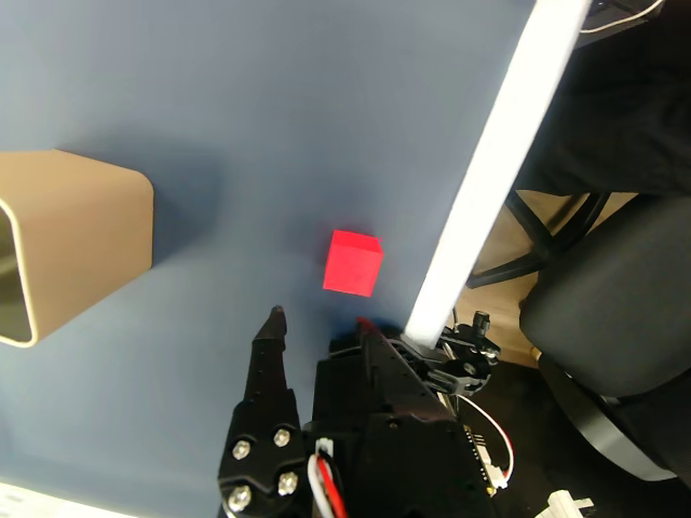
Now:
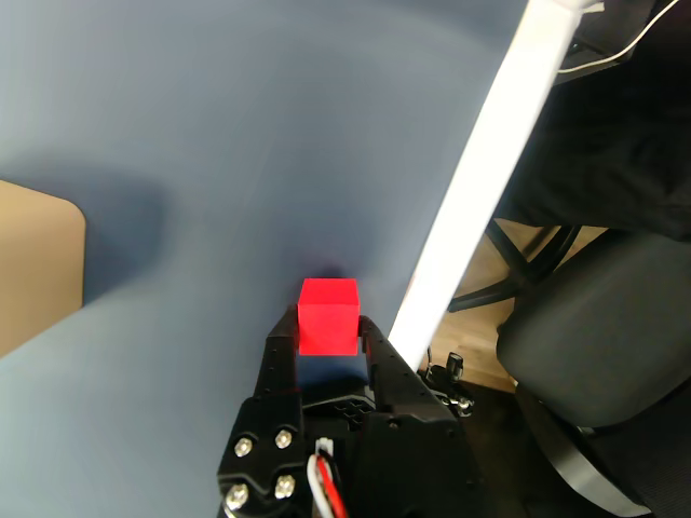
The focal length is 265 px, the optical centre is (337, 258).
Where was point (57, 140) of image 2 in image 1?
[127, 117]
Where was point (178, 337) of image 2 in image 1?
[234, 292]
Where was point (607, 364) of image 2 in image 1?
[632, 335]
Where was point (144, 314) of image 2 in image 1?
[204, 272]
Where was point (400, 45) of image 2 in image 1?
out of view
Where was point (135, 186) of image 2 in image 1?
[195, 157]
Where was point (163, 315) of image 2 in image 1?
[221, 273]
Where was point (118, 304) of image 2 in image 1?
[182, 264]
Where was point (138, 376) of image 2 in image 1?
[200, 326]
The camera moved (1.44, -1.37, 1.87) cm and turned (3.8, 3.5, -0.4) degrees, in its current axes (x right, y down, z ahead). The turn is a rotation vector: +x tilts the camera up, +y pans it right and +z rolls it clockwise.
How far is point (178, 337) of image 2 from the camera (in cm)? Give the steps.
Same point in image 1: (234, 292)
Lens distortion: small
With the camera's turn undone = (234, 292) rotated by (-3.8, -3.5, 0.4) degrees = (213, 310)
Shift in x = 213 - 178 = 35 px
Pixels from centre = 213 - 337 = -124 px
Depth = (focal length * move right - pixels from centre * move ahead) / shift = (265 * 1.44 - (-124) * 1.87) / 35 = (381.6 - (-231.88)) / 35 = 613.48 / 35 = 17.5 cm
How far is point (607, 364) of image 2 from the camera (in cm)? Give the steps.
Same point in image 1: (632, 335)
Lens distortion: small
With the camera's turn undone = (632, 335) rotated by (-3.8, -3.5, 0.4) degrees = (603, 351)
Shift in y = 351 - 364 = -13 px
Pixels from centre = 351 - 258 = 93 px
Depth = (focal length * move down - pixels from centre * move ahead) / shift = (265 * (-1.37) - 93 * 1.87) / (-13) = (-363.05 - 173.91) / (-13) = -536.96 / (-13) = 41.3 cm
